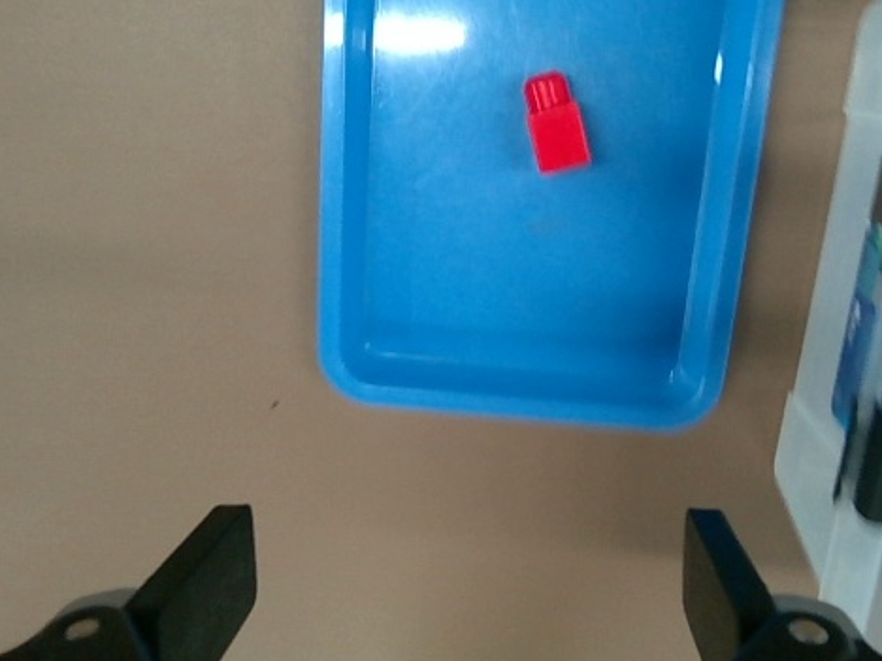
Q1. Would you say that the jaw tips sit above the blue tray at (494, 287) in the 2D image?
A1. Nope.

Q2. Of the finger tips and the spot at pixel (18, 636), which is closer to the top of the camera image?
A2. The finger tips are closer to the top edge than the spot at pixel (18, 636).

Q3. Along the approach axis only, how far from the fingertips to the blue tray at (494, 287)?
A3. The blue tray at (494, 287): 33.3cm.

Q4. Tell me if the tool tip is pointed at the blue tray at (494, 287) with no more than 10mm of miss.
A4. Nope

